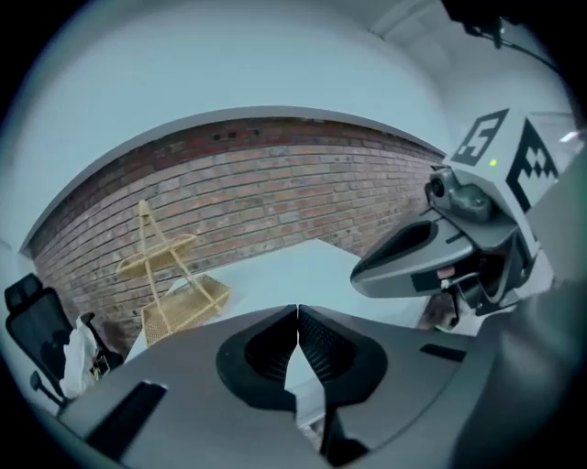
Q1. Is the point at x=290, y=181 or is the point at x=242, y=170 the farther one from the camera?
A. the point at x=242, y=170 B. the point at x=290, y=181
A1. B. the point at x=290, y=181

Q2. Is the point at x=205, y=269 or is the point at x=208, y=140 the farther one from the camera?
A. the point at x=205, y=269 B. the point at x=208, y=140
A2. A. the point at x=205, y=269

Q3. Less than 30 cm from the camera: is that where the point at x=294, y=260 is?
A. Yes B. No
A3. B. No

